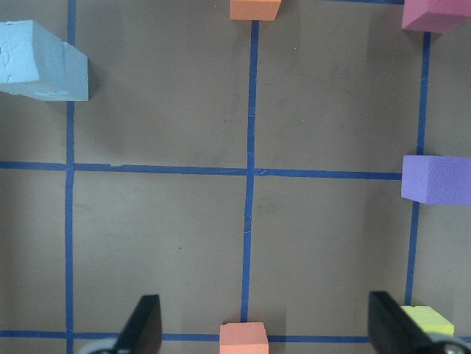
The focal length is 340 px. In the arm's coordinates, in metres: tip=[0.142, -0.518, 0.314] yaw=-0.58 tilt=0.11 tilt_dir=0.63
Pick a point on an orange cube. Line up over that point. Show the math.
Orange cube: at (239, 338)
Going straight down, the gripper lands at: (238, 215)
Offset right in the picture ≈ -0.003 m
Offset up in the picture ≈ -0.155 m
Picture right, in the arm's axes = (cos(yaw), sin(yaw)) = (cos(-0.58), sin(-0.58)) = (0.836, -0.548)
Picture up, in the arm's axes = (-sin(yaw), cos(yaw)) = (0.548, 0.836)
Move = offset right * picture right + offset up * picture up = -0.003 * (0.836, -0.548) + (-0.155) * (0.548, 0.836) = (-0.087, -0.128) m
New position = tip + move = (0.142, -0.518) + (-0.087, -0.128) = (0.055, -0.646) m
Distance to move = sqrt((-0.087)^2 + (-0.128)^2) = 0.155 m
Lined up before moving (within 0.02 m)? 0.155 >= 0.02, so no
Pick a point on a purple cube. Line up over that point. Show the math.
Purple cube: at (434, 180)
Going straight down, the gripper lands at: (238, 215)
Offset right in the picture ≈ 0.238 m
Offset up in the picture ≈ 0.045 m
Picture right, in the arm's axes = (cos(yaw), sin(yaw)) = (cos(-0.58), sin(-0.58)) = (0.836, -0.548)
Picture up, in the arm's axes = (-sin(yaw), cos(yaw)) = (0.548, 0.836)
Move = offset right * picture right + offset up * picture up = 0.238 * (0.836, -0.548) + 0.045 * (0.548, 0.836) = (0.224, -0.093) m
New position = tip + move = (0.142, -0.518) + (0.224, -0.093) = (0.366, -0.611) m
Distance to move = sqrt(0.224^2 + (-0.093)^2) = 0.243 m
Lined up before moving (within 0.02 m)? 0.243 >= 0.02, so no
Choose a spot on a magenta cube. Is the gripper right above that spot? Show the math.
Magenta cube: at (437, 16)
Going straight down, the gripper lands at: (238, 215)
Offset right in the picture ≈ 0.247 m
Offset up in the picture ≈ 0.245 m
Picture right, in the arm's axes = (cos(yaw), sin(yaw)) = (cos(-0.58), sin(-0.58)) = (0.836, -0.548)
Picture up, in the arm's axes = (-sin(yaw), cos(yaw)) = (0.548, 0.836)
Move = offset right * picture right + offset up * picture up = 0.247 * (0.836, -0.548) + 0.245 * (0.548, 0.836) = (0.341, 0.069) m
New position = tip + move = (0.142, -0.518) + (0.341, 0.069) = (0.483, -0.449) m
Distance to move = sqrt(0.341^2 + 0.069^2) = 0.348 m
Lined up (within 0.02 m)? 0.348 >= 0.02, so no
